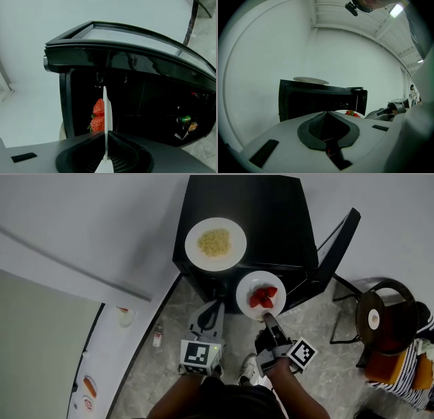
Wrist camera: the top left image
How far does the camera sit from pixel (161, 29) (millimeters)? 597 mm from the camera.
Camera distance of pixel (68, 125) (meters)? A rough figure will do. About 0.21 m.
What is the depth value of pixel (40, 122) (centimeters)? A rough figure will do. It's roughly 65 cm from the lens.
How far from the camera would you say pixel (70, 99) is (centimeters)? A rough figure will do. Estimated at 20 cm.
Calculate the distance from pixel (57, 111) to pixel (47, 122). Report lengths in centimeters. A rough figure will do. Approximately 18 cm.
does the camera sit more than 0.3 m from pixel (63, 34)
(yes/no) no
